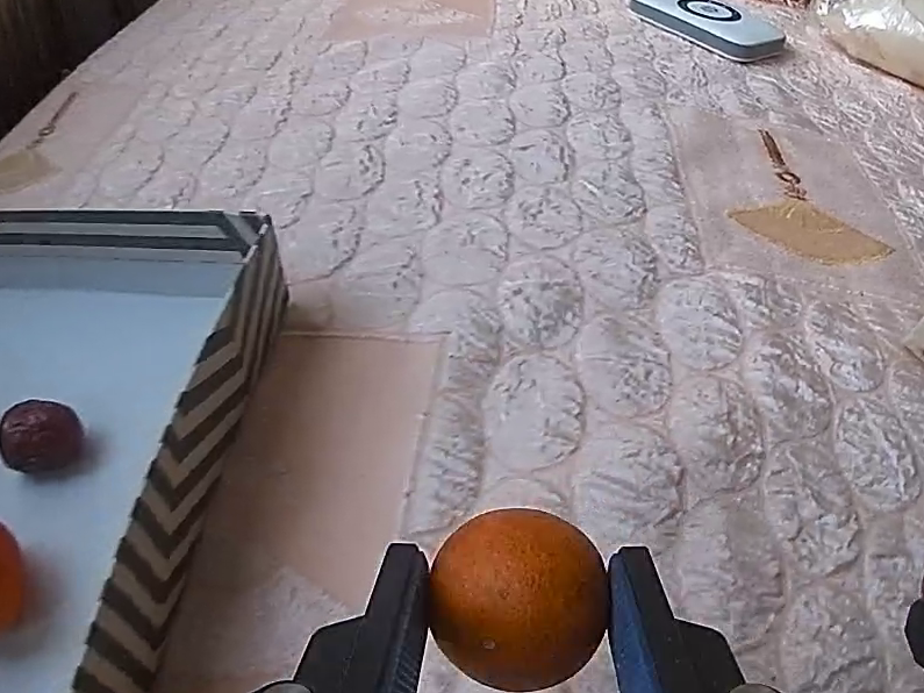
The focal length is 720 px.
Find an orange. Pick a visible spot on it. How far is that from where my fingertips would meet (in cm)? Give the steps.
Where the fingertips would meet: at (511, 586), depth ~ 13.1 cm
Orange: at (520, 581), depth ~ 10.9 cm
Ahead = object depth - fingertip depth = 10.9 - 13.1 = -2.2 cm
Right of the fingertips ~ 0.1 cm
Down from the fingertips ~ -0.6 cm
Distance = sqrt(ahead**2 + right**2 + down**2) = sqrt((-2.2)**2 + 0.1**2 + (-0.6)**2) = 2.3 cm
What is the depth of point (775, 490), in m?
0.198
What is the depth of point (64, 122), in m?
0.321
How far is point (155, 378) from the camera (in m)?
0.207
